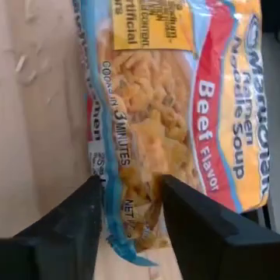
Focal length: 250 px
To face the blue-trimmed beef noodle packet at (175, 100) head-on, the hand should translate 0.016 meters right and 0.035 meters up.
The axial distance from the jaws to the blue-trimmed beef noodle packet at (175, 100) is 0.007 meters.
